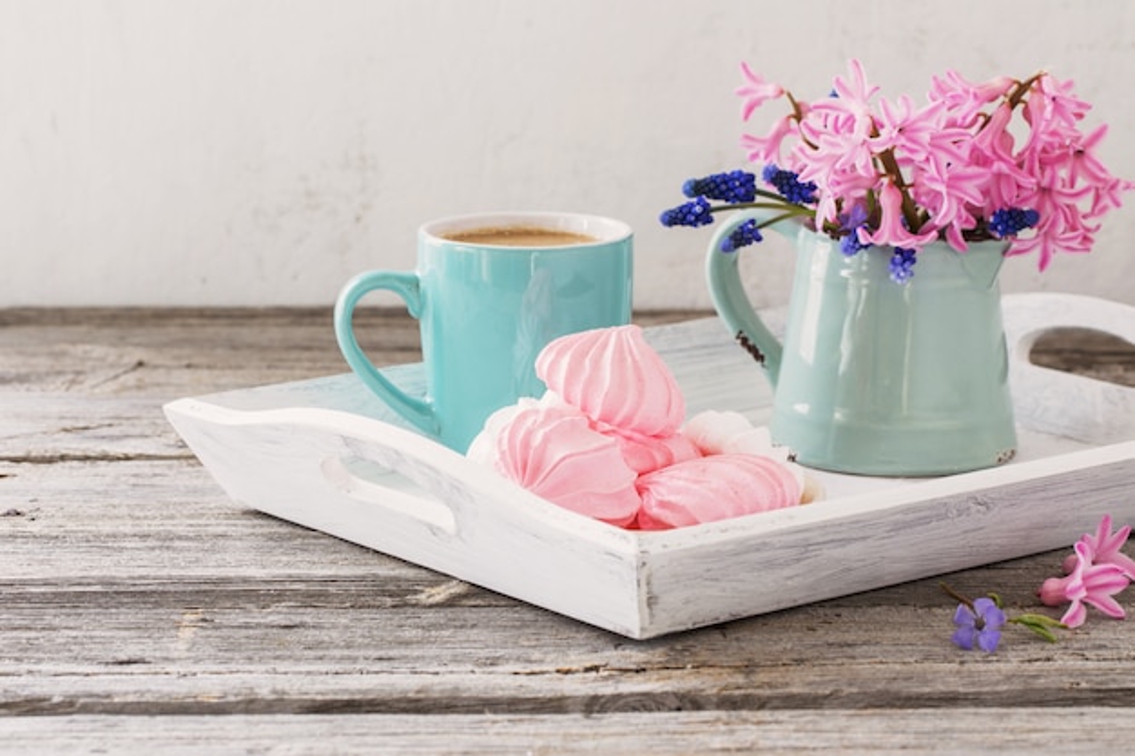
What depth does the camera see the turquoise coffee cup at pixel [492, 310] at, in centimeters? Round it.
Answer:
Roughly 89 centimeters
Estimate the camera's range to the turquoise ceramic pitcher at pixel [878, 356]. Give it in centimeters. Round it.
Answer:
Roughly 88 centimeters
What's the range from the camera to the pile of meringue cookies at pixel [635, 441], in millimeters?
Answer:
Roughly 809 millimeters
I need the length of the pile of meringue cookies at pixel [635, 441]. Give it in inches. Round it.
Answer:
Roughly 4 inches
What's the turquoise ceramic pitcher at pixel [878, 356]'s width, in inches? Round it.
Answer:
Roughly 5 inches
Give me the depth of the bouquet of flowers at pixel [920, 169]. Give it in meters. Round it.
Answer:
Roughly 0.85 meters
